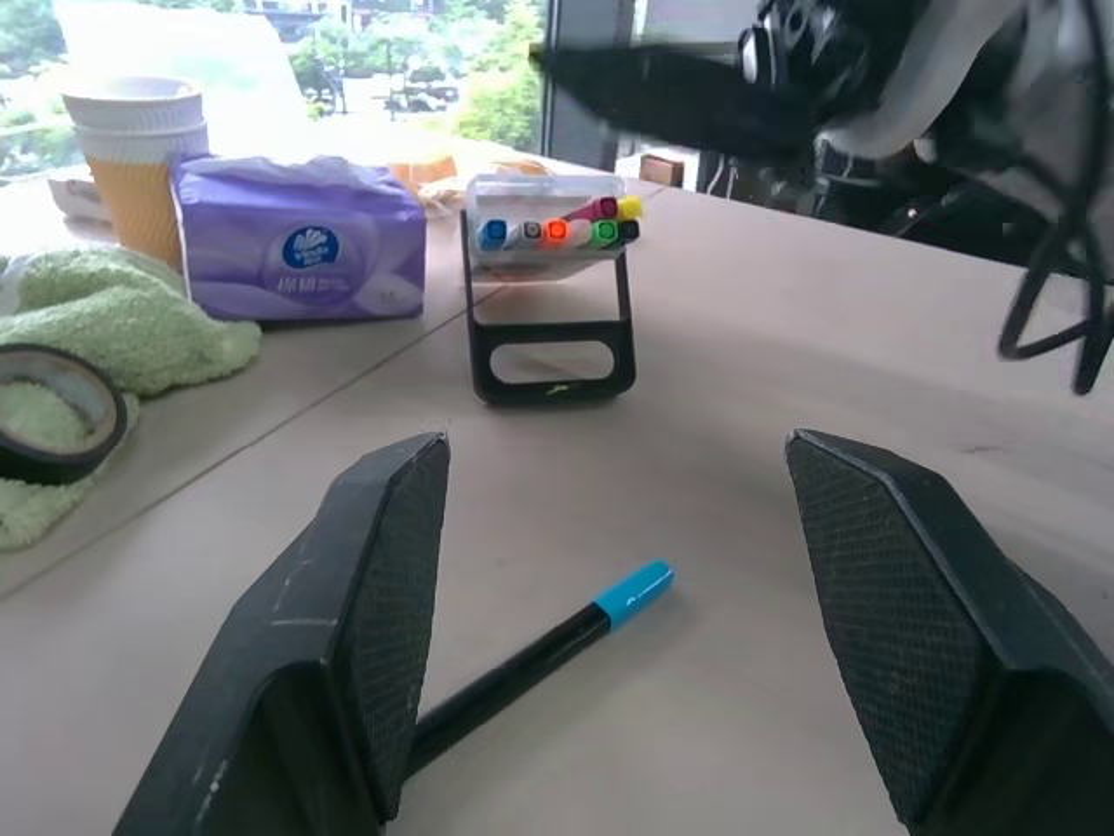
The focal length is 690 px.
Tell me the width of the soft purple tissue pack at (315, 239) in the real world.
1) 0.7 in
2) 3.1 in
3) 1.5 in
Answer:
2)
